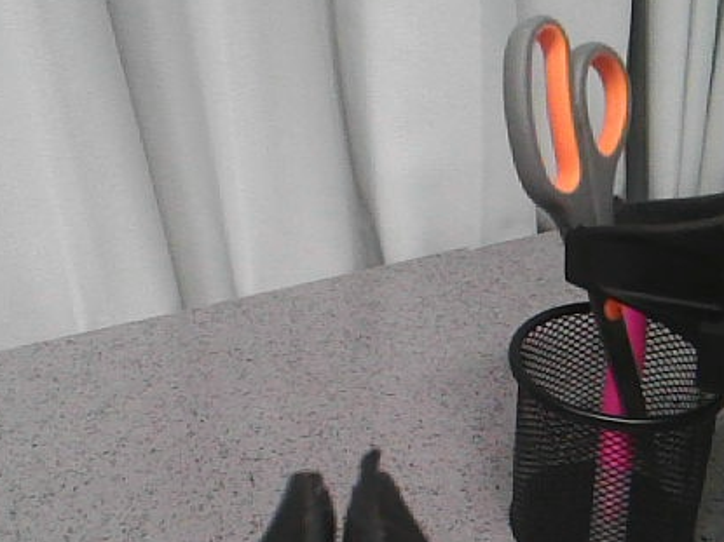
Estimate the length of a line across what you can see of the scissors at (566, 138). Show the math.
Real size ~ 7.4 cm
Edge pixels: (566, 33), (566, 230)
Apparent size = 230 - 33 = 197 px
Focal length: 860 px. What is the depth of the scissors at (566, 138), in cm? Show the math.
Depth = focal length * real size / apparent size = 860 * 7.4 / 197 = 32.3 cm
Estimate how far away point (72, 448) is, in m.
0.475
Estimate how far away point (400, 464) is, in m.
0.449
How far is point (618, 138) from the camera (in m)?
0.350
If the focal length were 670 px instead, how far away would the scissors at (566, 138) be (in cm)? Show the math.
Depth = focal length * real size / apparent size = 670 * 7.4 / 197 = 25.2 cm
